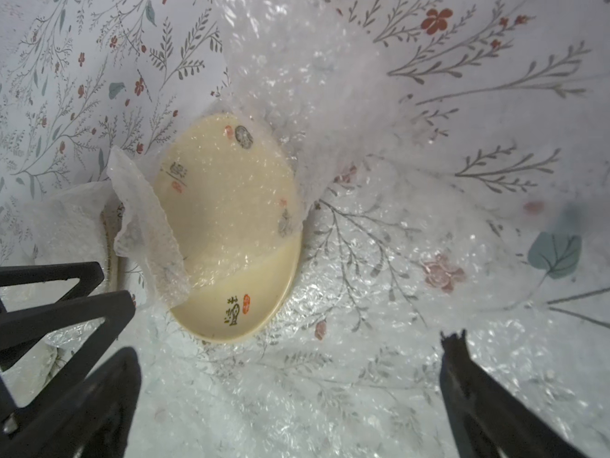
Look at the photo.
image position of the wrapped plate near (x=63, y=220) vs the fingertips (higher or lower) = higher
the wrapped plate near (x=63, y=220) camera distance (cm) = 30
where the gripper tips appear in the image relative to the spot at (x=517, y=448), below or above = above
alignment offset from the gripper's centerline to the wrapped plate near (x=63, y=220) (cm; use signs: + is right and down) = (-22, 7)
